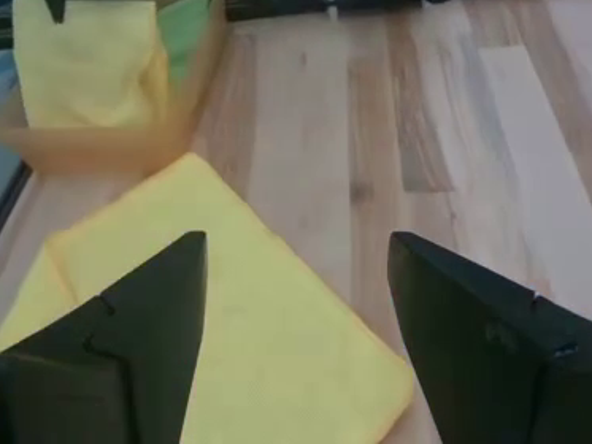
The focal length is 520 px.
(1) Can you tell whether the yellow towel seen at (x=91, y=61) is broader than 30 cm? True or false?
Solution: False
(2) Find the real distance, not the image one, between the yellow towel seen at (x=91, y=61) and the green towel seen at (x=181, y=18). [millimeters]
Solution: About 147 mm apart.
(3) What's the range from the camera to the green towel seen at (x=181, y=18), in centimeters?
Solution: The camera is 57.3 cm from the green towel seen at (x=181, y=18).
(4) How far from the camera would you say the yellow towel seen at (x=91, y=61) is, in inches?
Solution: I'd estimate 18.1 in.
